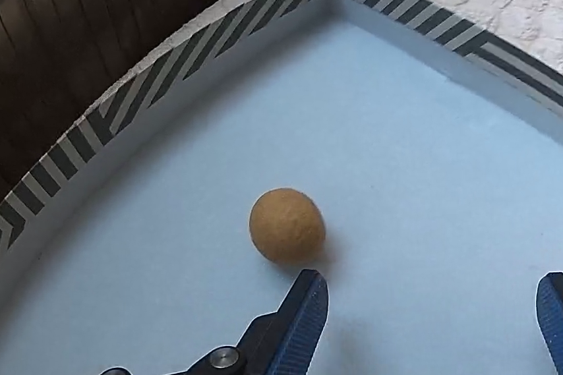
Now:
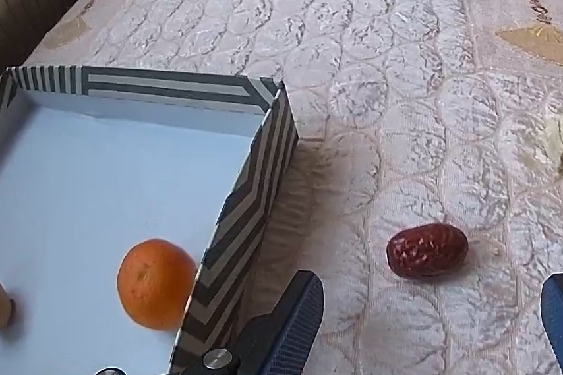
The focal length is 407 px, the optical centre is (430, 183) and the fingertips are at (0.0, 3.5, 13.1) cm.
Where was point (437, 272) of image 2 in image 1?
out of view
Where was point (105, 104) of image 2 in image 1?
[478, 76]
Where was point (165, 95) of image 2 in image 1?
out of view
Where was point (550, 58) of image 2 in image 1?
out of view
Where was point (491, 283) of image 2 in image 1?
out of view
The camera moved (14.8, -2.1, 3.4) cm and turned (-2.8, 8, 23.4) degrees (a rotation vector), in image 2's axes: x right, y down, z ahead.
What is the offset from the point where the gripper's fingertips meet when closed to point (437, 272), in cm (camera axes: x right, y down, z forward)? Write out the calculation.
In image 1: out of view, so can't triangulate
Estimated depth ≈ 14.2 cm
Right of the camera = (x - centre x) · depth / focal length = (437 - 430) · 14.2 / 407 = 0.2 cm
Down from the camera = (y - centre y) · depth / focal length = (272 - 183) · 14.2 / 407 = 3.1 cm
Offset = (right, down, depth) - fingertips = (0.2, 3.1, 14.2) - (0.0, 3.5, 13.1) = (0.2, -0.4, 1.1) cm
Would the fingertips close on that exact spot? maybe
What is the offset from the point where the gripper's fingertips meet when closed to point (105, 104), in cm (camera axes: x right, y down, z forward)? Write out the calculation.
In image 1: (478, 76)
Lens distortion: too large to triangulate
Estimated depth ≈ 16.4 cm
Right of the camera ≈ -17.4 cm
Down from the camera ≈ -4.2 cm
Offset = (right, down, depth) - fingertips = (-17.4, -4.2, 16.4) - (0.0, 3.5, 13.1) = (-17.4, -7.7, 3.3) cm
Would the fingertips close on that exact spot? no
